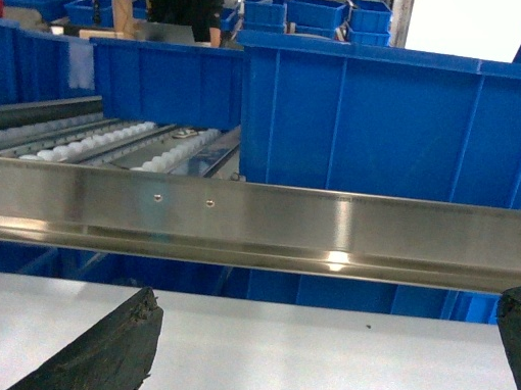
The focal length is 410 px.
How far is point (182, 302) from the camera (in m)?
0.51
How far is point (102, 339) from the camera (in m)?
0.08
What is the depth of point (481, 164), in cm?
43.3
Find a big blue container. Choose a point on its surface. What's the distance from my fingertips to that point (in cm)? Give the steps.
Where the fingertips would meet: pixel (329, 303), depth ~ 10.1 cm
Big blue container: pixel (159, 83), depth ~ 88.0 cm
Ahead = object depth - fingertip depth = 88.0 - 10.1 = 77.9 cm
Right of the fingertips ~ -29.1 cm
Down from the fingertips ~ -29.4 cm
Distance = sqrt(ahead**2 + right**2 + down**2) = sqrt(77.9**2 + (-29.1)**2 + (-29.4)**2) = 88.2 cm
